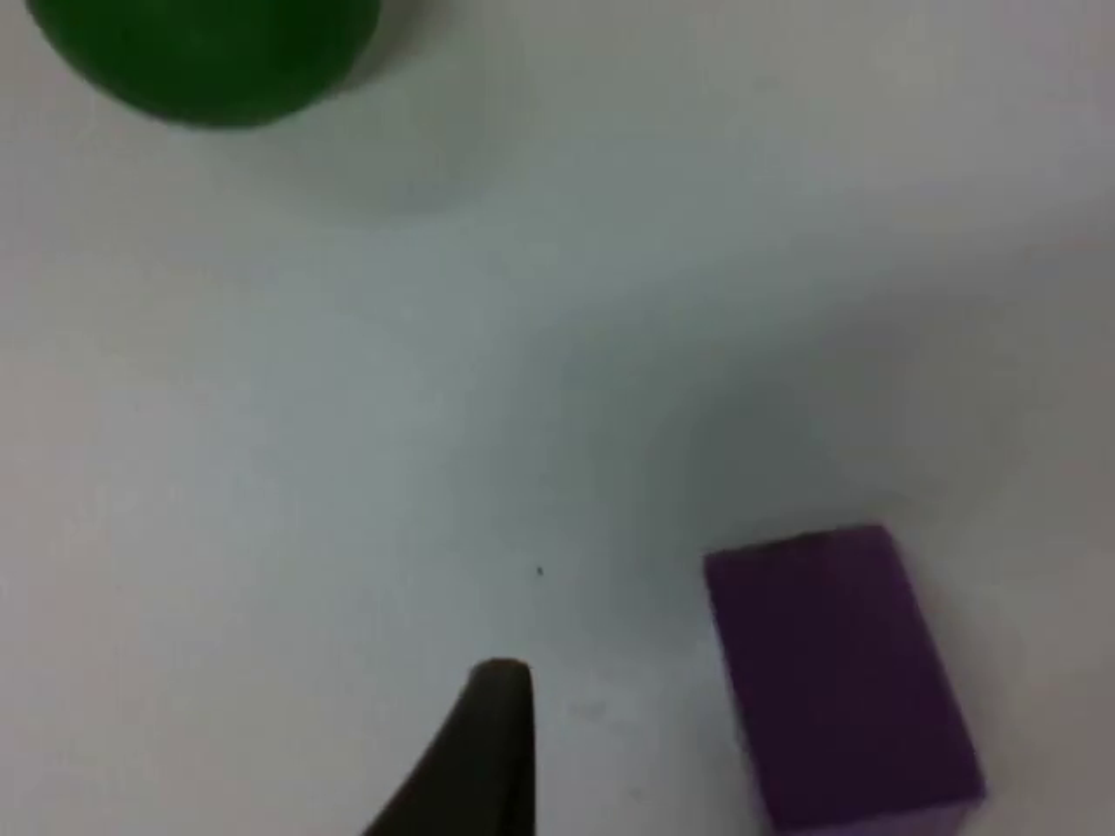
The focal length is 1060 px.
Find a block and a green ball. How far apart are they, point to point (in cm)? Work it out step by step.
Block: pixel (845, 701), depth ≈ 14.6 cm
Green ball: pixel (199, 61), depth ≈ 12.6 cm
Offset across the image ≈ 11.4 cm
Depth offset = 14.6 - 12.6 = 2.0 cm
Straight-line distance = √(offset across the image² + depth offset²) = √(11.4² + 2.0²) = 11.6 cm
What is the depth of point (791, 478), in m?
0.16
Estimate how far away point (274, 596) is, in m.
0.17
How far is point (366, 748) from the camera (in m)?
0.17
